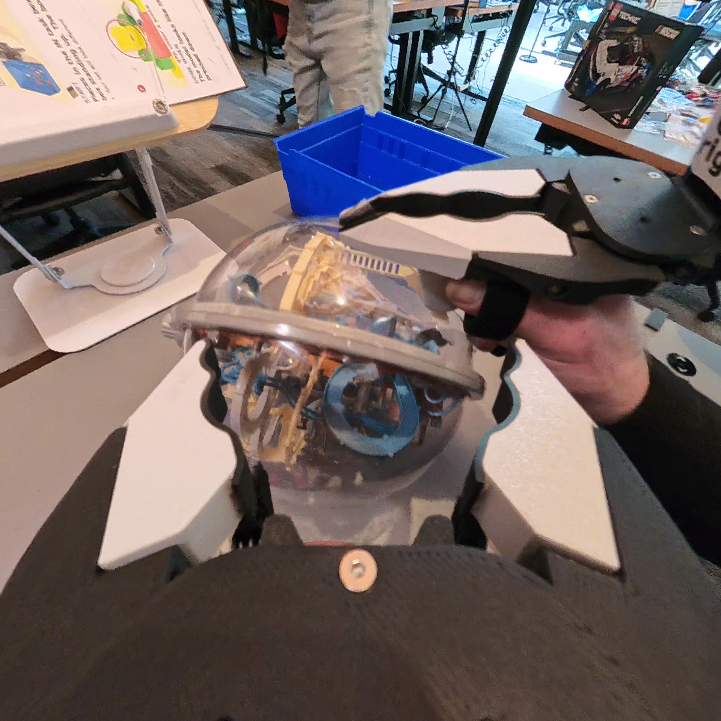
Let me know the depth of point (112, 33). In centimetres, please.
Point (112, 33) sits about 27.2 cm away.
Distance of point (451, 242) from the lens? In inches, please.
Depth: 5.1 in.
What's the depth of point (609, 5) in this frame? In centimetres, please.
I'd estimate 113.7 cm.
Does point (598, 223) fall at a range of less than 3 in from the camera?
No.
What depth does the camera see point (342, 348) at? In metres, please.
About 0.116 m.
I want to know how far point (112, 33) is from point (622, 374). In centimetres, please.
My estimate is 48.5 cm.
